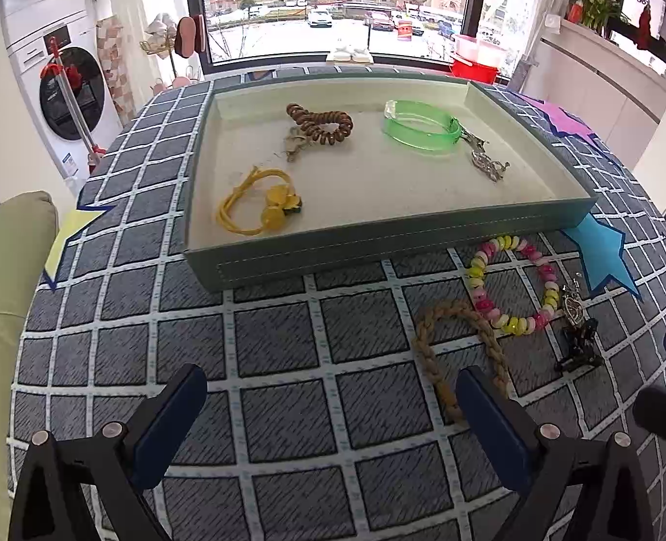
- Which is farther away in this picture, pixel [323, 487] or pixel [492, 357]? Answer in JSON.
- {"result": "pixel [492, 357]"}
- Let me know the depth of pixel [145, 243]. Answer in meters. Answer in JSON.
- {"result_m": 0.167}
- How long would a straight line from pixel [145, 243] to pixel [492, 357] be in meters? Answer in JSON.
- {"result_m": 0.215}
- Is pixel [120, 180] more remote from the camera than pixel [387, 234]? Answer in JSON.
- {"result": true}
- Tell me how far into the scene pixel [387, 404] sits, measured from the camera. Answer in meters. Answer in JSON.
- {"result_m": 0.119}
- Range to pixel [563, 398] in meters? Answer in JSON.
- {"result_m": 0.115}
